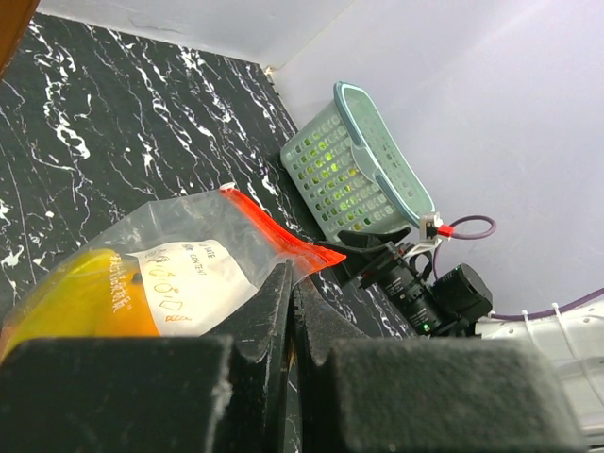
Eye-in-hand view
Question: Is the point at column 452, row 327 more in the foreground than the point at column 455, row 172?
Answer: Yes

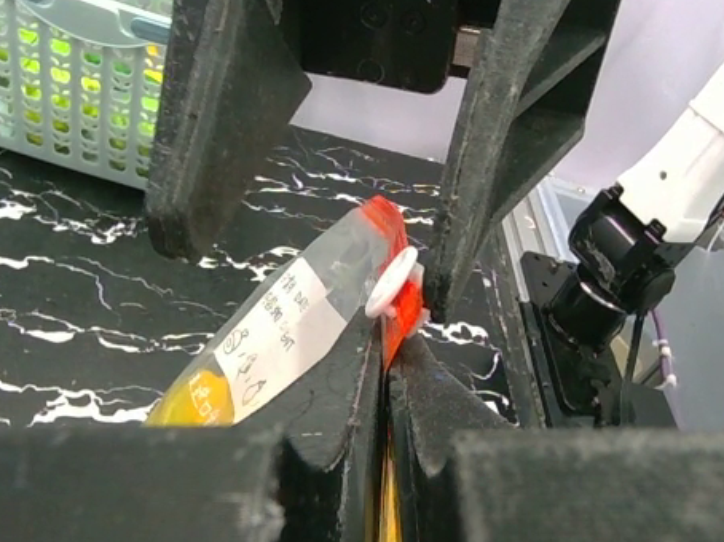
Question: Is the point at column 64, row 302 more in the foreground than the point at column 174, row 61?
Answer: No

